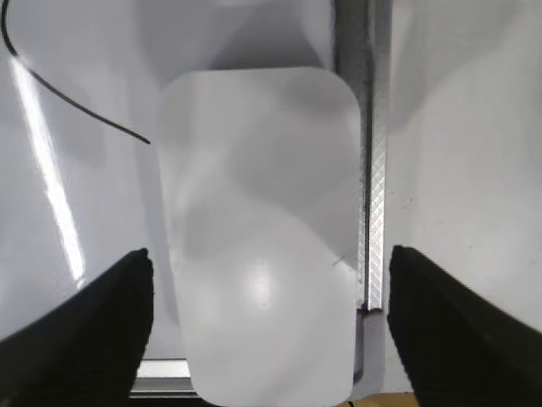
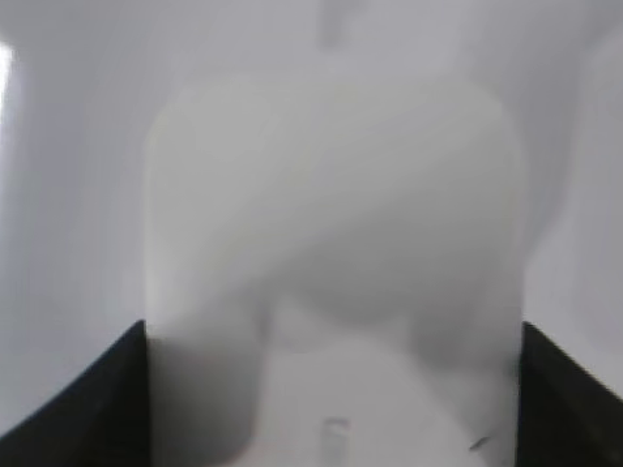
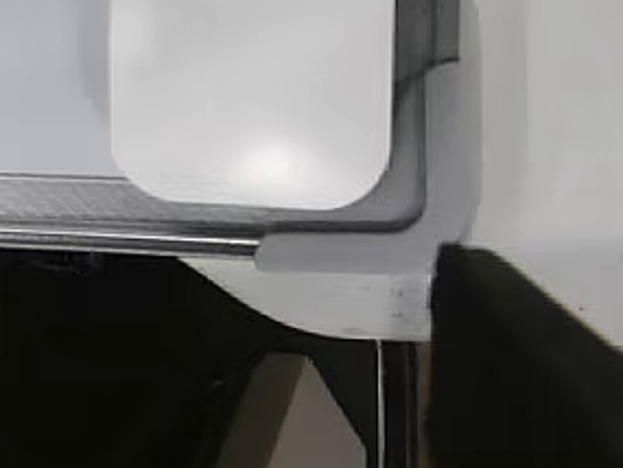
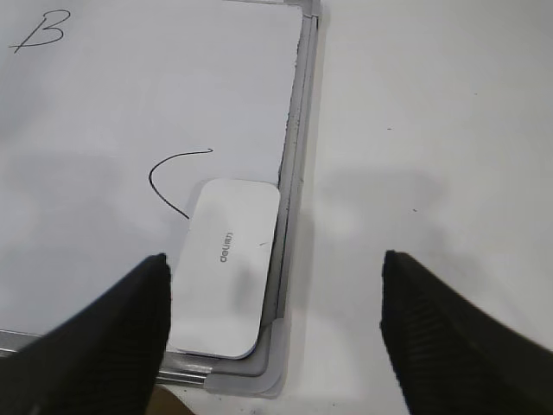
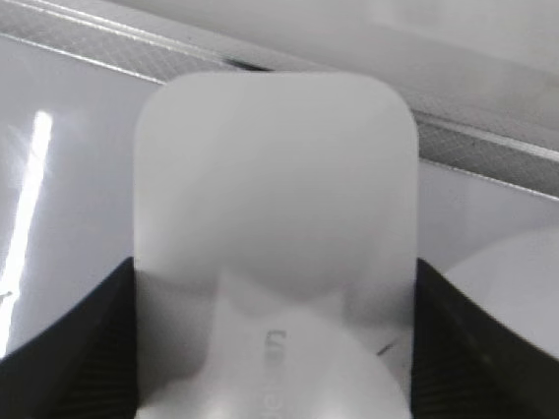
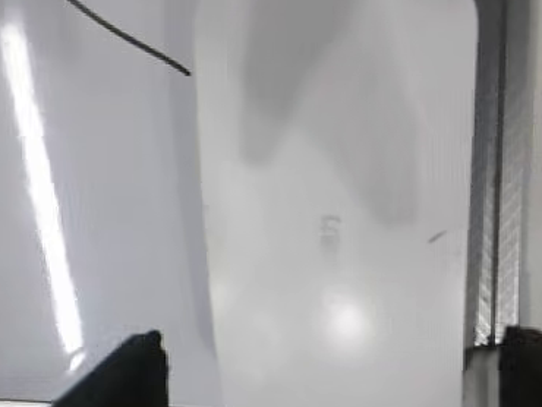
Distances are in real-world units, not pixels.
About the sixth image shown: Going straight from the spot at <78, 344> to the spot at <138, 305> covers 2.7 centimeters.
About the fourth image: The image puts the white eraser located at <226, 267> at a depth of 29.0 centimeters.
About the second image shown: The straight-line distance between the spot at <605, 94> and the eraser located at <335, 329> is 13.5 centimeters.
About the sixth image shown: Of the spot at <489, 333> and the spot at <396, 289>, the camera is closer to the spot at <396, 289>.
